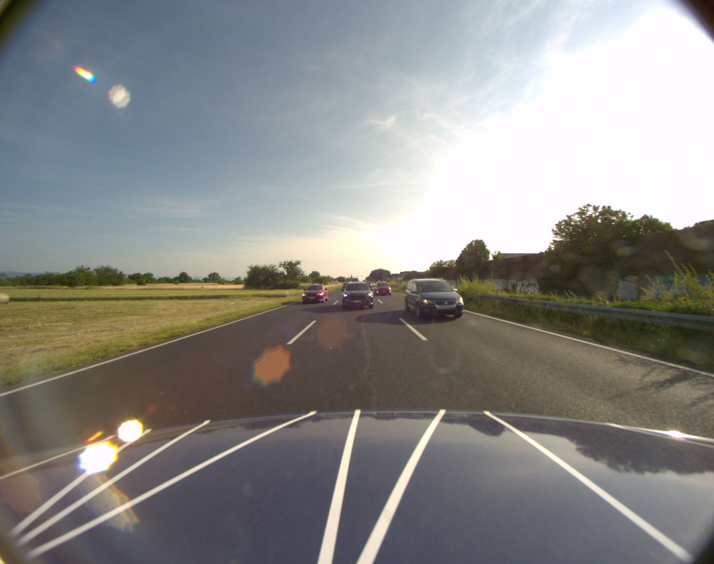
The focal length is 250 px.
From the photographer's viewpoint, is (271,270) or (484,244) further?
(271,270)

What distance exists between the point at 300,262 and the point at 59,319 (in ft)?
185

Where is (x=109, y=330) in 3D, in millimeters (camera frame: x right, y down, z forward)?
(-13123, 2434, 13223)

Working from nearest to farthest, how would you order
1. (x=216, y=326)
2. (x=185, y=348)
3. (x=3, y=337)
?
1. (x=185, y=348)
2. (x=216, y=326)
3. (x=3, y=337)

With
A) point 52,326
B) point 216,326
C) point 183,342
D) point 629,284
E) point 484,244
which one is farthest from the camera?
point 484,244

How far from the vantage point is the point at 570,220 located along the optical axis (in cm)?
3080

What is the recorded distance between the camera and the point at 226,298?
34933mm

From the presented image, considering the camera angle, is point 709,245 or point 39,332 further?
point 709,245

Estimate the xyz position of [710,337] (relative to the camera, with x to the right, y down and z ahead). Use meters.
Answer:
(6.88, 1.03, 4.90)

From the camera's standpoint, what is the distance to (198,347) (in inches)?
279

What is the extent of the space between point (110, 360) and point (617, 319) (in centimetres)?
1289

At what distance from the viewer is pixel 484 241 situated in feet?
188

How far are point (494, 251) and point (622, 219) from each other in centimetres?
3289

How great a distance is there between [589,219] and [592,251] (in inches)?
195

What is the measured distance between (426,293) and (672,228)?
34.5 metres

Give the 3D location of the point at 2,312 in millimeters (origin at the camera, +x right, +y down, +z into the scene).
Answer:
(-31770, 2478, 22359)

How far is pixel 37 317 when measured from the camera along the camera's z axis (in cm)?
1858

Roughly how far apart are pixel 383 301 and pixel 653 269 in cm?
2484

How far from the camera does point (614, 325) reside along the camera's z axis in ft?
22.4

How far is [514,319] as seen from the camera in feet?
31.7

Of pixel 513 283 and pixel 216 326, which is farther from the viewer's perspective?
pixel 513 283

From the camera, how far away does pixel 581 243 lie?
27329 millimetres

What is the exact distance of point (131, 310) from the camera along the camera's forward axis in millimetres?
23072
